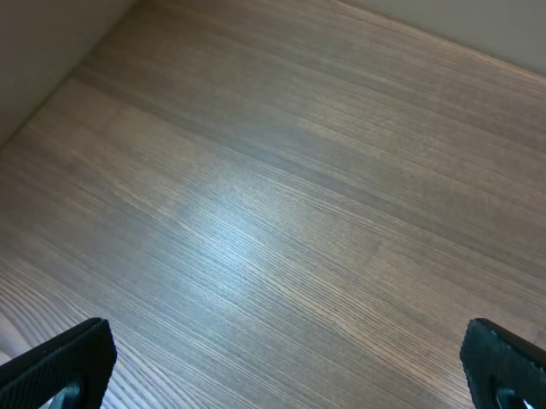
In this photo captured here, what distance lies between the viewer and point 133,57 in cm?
52.0

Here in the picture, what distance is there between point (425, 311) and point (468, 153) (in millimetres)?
183

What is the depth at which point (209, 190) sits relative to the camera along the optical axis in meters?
0.429

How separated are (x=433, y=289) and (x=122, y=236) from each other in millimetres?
338

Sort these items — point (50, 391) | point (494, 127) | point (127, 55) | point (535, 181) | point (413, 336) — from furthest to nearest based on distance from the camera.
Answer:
point (127, 55), point (494, 127), point (535, 181), point (413, 336), point (50, 391)

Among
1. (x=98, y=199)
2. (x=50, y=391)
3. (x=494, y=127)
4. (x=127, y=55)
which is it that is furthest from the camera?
(x=127, y=55)

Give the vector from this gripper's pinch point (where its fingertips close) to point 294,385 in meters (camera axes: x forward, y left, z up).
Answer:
(0.249, -0.016, -0.136)

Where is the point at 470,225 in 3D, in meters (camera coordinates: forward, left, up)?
(0.373, -0.206, -0.022)

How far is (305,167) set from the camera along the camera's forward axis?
423 millimetres

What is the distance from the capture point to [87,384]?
8.6 cm

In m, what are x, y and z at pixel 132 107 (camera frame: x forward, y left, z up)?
(0.487, 0.181, 0.126)

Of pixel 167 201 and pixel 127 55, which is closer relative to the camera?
pixel 167 201

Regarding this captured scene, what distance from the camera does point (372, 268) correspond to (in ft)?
1.220

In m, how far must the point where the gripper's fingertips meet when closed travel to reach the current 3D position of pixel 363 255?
0.297

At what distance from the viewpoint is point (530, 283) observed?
345 millimetres

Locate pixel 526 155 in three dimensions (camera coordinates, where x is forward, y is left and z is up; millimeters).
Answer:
(391, -280, 55)

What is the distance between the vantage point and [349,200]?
1.316ft

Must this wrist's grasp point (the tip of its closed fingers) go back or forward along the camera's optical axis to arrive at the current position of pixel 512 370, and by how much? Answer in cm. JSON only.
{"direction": "back", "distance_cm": 2.3}

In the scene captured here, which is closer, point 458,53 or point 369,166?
point 369,166

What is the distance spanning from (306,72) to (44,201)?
1.174 ft

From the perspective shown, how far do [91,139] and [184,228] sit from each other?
0.182 m

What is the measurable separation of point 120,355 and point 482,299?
36.4 centimetres

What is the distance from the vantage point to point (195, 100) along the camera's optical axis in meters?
0.478

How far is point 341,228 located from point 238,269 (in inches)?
4.63

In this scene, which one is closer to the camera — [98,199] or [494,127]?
[494,127]

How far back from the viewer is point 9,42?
0.445 meters

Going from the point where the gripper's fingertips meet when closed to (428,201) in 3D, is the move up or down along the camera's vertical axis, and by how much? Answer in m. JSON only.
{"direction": "up", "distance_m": 0.037}
